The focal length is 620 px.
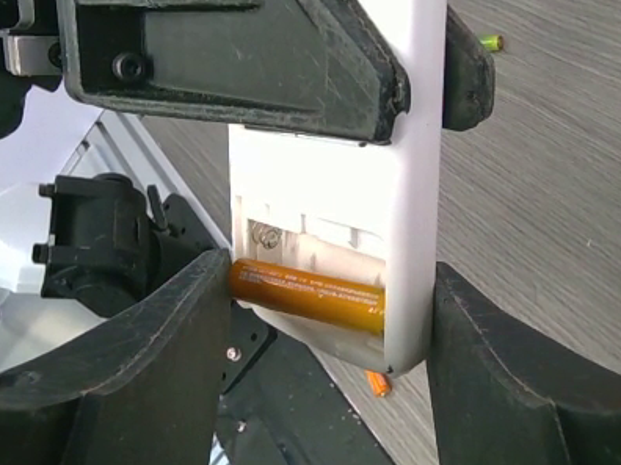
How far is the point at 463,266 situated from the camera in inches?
14.97

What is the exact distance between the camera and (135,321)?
101 mm

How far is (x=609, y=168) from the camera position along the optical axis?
33.8cm

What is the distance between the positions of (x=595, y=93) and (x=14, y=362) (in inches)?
24.92

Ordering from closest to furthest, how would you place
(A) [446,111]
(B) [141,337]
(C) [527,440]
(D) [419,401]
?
1. (C) [527,440]
2. (B) [141,337]
3. (A) [446,111]
4. (D) [419,401]

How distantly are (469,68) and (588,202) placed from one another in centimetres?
26.4

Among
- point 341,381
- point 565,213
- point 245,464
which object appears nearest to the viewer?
point 565,213

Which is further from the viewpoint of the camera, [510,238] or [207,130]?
[207,130]

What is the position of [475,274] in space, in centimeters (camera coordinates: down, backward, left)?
(2.6, -37.3, -10.1)

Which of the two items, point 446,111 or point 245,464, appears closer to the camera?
point 446,111

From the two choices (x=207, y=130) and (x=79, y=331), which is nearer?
(x=207, y=130)

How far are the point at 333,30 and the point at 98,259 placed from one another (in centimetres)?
34.0

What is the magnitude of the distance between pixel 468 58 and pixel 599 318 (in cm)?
25.7

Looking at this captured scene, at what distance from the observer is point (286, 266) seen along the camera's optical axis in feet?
0.45

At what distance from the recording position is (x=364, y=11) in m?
0.10

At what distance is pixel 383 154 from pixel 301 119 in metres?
0.02

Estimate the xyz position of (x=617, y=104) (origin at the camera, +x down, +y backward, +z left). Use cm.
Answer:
(-7.5, -34.4, -17.8)

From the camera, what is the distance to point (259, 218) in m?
0.14

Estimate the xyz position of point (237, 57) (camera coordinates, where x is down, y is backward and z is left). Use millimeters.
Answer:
(-34, -118, 14)

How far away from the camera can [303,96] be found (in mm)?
109

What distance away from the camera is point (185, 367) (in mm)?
101

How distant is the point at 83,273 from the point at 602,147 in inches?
13.08

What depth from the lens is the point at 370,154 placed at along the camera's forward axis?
114mm
